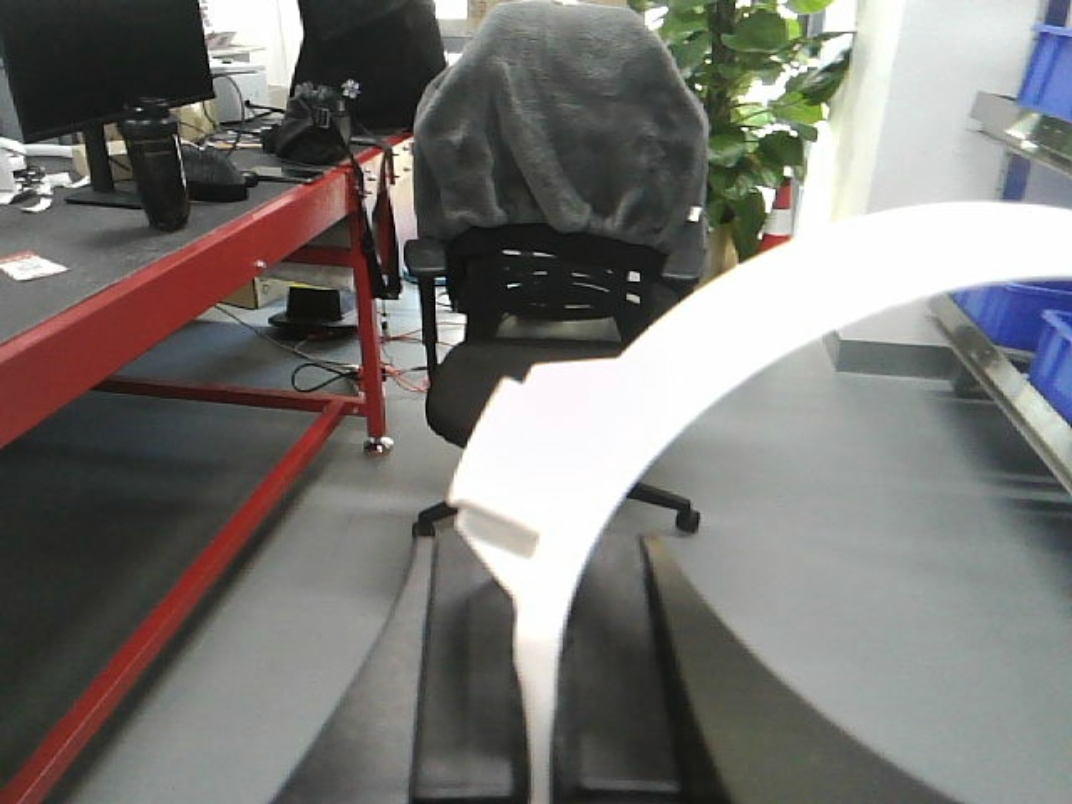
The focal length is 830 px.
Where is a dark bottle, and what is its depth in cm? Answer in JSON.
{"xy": [151, 126], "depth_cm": 130.8}
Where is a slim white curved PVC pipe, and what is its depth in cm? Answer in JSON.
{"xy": [548, 464], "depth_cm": 9.1}
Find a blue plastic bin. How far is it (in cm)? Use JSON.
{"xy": [1047, 79], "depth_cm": 173.9}
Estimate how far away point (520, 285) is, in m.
1.875
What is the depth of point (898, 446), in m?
2.206
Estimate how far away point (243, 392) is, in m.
2.205
